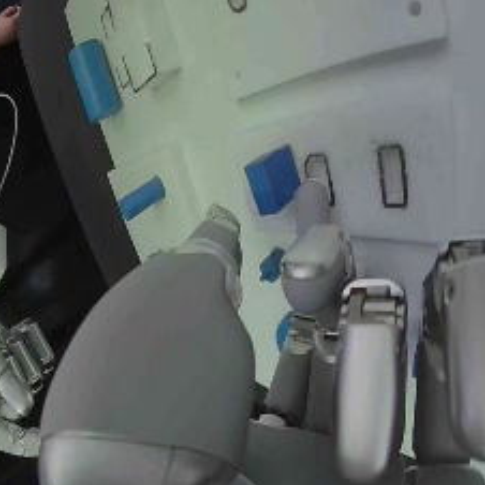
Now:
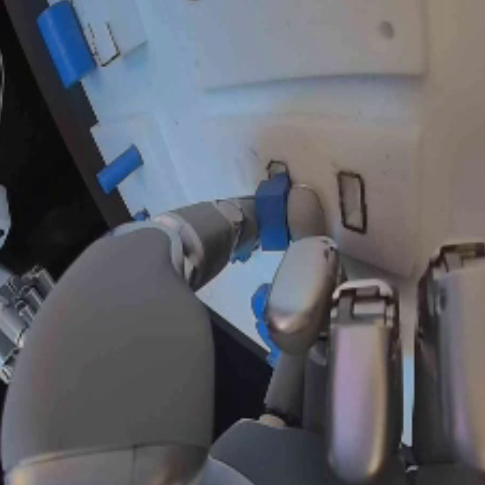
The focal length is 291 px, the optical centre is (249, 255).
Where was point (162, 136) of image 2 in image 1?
[187, 164]
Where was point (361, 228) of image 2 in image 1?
[401, 202]
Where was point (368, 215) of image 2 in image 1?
[408, 186]
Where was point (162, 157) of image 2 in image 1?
[185, 184]
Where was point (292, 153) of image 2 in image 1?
[331, 141]
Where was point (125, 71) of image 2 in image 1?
[153, 104]
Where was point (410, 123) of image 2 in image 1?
[438, 89]
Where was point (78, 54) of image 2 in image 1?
[104, 91]
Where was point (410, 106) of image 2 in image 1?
[437, 73]
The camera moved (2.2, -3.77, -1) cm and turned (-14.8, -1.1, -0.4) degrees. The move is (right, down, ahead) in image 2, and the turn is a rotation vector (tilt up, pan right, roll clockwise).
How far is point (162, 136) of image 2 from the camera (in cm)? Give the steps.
Same point in image 1: (187, 164)
Lens distortion: too large to triangulate
Depth by eye ≈ 20.4 cm
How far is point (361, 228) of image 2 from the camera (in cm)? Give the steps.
Same point in image 1: (401, 202)
Lens distortion: too large to triangulate
Depth by eye ≈ 11.8 cm
